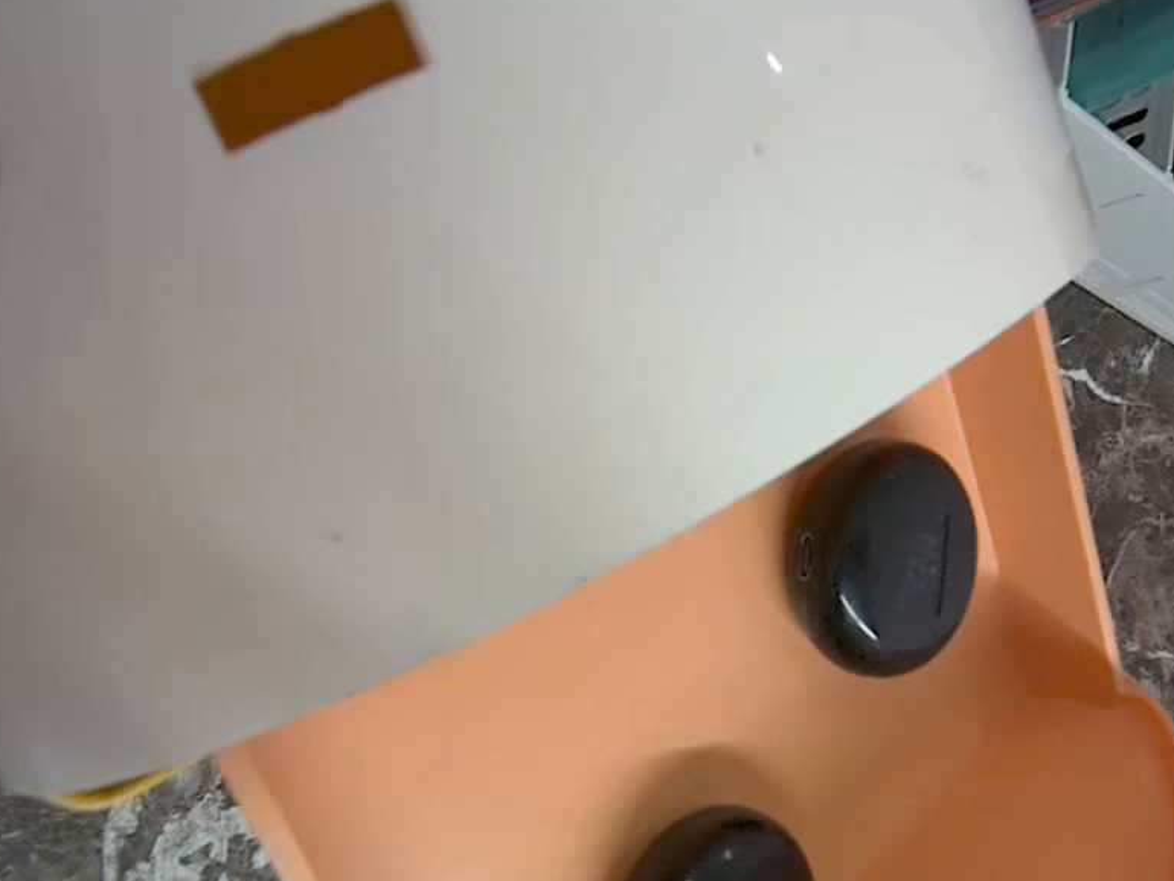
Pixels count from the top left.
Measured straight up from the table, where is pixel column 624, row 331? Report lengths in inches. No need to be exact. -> It's 10 inches up.
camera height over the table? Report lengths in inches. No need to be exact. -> The camera is at 14 inches.
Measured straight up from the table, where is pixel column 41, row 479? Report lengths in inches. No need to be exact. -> Its height is 8 inches.
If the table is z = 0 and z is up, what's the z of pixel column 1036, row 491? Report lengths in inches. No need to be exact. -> It's 8 inches up.
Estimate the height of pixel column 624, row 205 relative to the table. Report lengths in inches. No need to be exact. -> It's 10 inches up.
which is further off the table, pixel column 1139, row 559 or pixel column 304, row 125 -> Pixel column 304, row 125 is higher.
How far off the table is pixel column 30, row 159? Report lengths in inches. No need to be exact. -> It's 9 inches up.
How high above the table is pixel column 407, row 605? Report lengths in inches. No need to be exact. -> Its height is 9 inches.
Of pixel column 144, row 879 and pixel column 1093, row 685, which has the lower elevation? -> It's pixel column 144, row 879.
